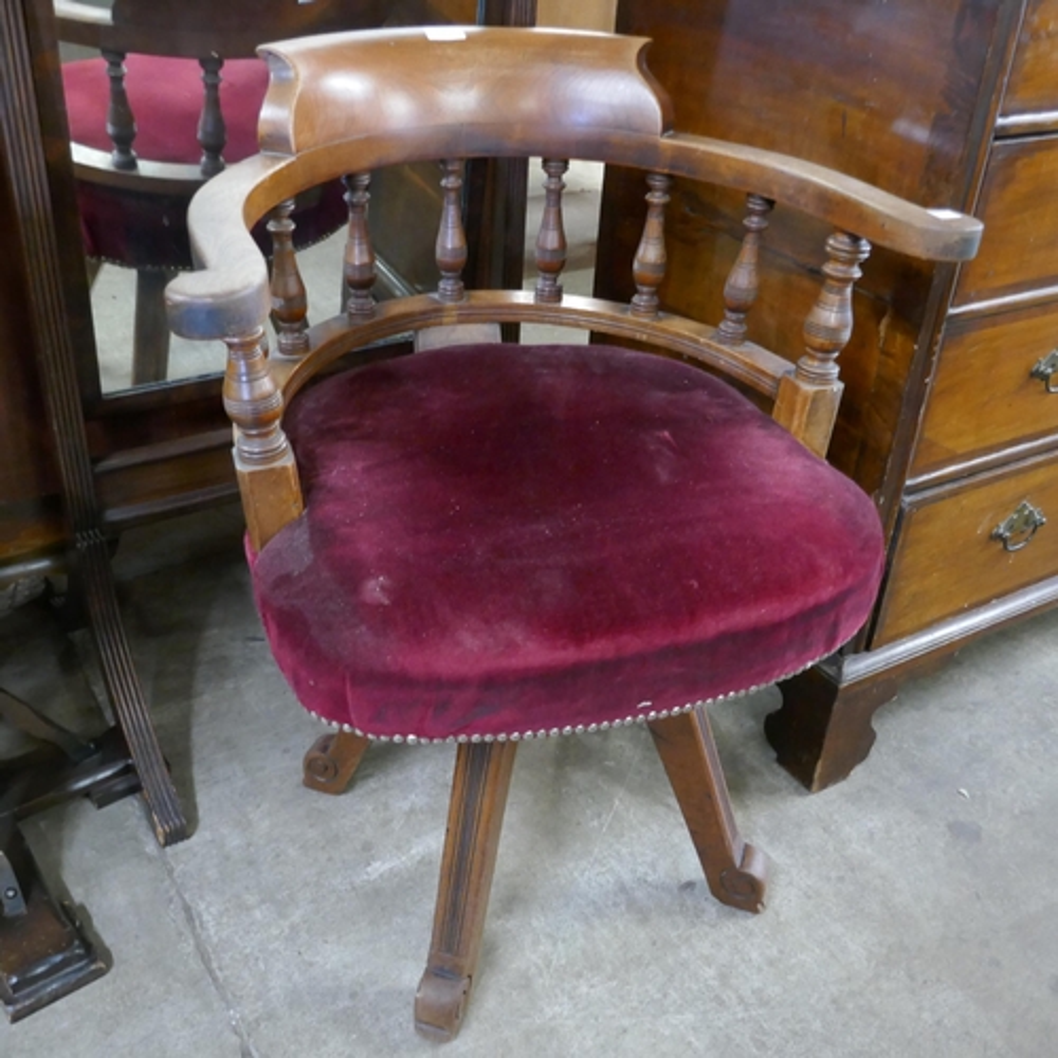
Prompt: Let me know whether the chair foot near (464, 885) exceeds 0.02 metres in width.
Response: yep

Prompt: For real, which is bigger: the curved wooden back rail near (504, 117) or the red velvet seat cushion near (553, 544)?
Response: the curved wooden back rail

